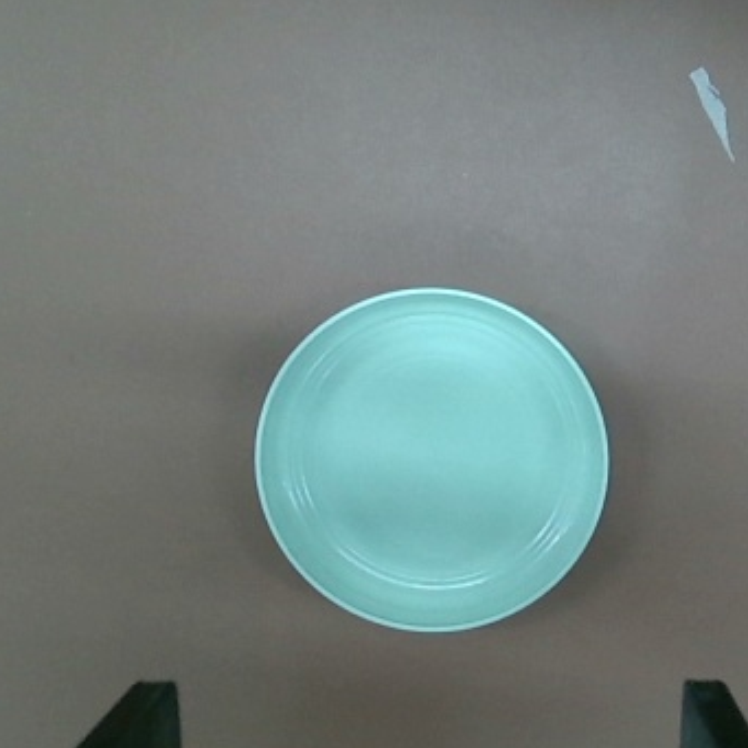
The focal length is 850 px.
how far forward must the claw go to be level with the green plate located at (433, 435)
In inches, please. 13.1 inches.
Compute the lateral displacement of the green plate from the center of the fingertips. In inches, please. Left by 0.9 inches.
